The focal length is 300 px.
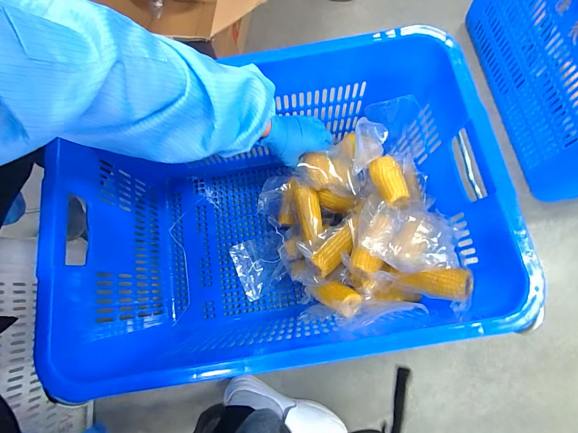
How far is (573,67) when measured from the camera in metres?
0.526

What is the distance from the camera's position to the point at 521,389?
592mm

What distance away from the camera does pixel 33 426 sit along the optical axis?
1.667ft

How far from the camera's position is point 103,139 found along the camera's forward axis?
13.46 inches

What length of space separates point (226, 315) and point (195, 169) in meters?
0.336

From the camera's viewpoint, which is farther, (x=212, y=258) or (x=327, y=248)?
(x=212, y=258)

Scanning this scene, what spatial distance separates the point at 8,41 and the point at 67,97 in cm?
4.4

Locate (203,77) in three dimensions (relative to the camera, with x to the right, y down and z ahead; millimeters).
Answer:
(-95, -155, 333)

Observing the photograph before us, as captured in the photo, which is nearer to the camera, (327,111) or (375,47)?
(375,47)

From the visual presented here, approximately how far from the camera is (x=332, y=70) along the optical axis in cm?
48.3

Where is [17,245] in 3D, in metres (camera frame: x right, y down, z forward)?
(-0.487, 0.051, 0.536)

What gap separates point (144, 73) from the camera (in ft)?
0.973

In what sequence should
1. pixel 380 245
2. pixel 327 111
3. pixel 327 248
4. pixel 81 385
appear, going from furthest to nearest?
pixel 327 111 > pixel 327 248 > pixel 380 245 > pixel 81 385

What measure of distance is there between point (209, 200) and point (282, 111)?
27.5cm

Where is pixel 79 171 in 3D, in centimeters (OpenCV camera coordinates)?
(-31.2, -6.8, 44.5)

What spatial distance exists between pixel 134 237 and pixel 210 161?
0.234 meters

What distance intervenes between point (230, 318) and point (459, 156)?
52.4 centimetres

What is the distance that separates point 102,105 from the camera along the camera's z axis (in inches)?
11.08

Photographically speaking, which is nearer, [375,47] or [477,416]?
[375,47]

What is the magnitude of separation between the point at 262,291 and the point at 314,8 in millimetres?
834

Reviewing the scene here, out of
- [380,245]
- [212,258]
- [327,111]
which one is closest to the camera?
[380,245]

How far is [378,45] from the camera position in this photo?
449 mm

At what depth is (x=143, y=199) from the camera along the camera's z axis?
61.2cm
